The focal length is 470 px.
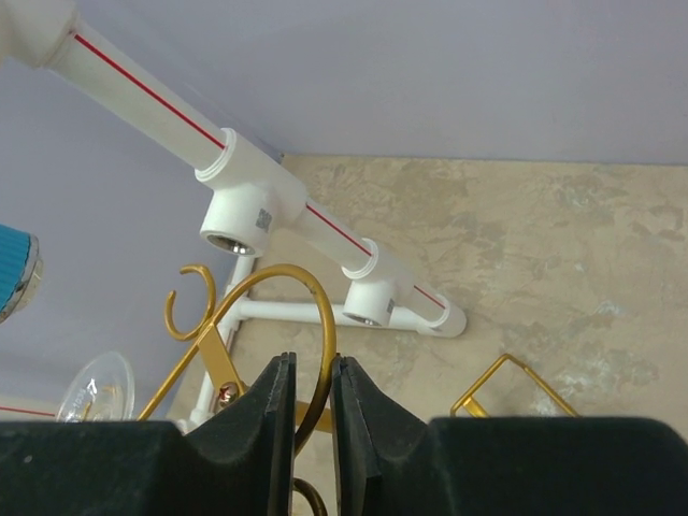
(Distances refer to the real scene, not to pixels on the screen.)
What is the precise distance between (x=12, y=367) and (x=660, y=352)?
28.66 inches

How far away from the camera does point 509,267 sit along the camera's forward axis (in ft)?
1.583

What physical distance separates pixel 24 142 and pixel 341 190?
16.35 inches

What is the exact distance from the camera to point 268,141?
767 mm

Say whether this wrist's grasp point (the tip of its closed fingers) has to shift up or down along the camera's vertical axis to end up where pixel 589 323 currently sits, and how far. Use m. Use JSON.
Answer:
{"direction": "down", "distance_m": 0.029}

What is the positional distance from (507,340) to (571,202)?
0.491 ft

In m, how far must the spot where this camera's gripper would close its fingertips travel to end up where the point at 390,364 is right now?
0.389

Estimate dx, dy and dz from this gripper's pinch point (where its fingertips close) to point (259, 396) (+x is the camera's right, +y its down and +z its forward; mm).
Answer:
(-9, 1, -50)

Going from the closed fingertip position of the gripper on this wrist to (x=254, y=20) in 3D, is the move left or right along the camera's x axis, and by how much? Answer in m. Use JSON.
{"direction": "left", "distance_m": 0.084}

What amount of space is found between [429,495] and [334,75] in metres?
0.530

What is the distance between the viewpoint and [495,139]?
0.509 m

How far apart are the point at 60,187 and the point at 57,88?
0.408 feet

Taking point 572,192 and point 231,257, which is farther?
point 231,257

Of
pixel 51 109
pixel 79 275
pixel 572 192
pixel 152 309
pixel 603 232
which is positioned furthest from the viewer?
pixel 152 309

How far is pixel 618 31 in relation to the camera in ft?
1.077

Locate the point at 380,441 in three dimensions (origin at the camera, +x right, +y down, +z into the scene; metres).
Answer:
(0.006, 0.029, 0.073)

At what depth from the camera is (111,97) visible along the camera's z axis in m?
0.203

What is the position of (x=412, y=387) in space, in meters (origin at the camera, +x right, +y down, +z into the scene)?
(0.071, 0.137, 0.494)

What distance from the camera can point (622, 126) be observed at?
0.411 meters

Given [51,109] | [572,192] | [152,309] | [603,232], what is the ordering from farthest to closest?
[152,309], [51,109], [572,192], [603,232]

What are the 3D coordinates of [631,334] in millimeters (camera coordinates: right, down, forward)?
(237, 64, 393)

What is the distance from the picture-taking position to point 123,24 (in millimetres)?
597

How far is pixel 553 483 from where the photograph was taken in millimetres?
31

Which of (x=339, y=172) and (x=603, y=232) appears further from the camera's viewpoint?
(x=339, y=172)

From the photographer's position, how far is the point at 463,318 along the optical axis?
0.472 meters

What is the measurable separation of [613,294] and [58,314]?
663 millimetres

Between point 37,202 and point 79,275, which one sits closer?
point 37,202
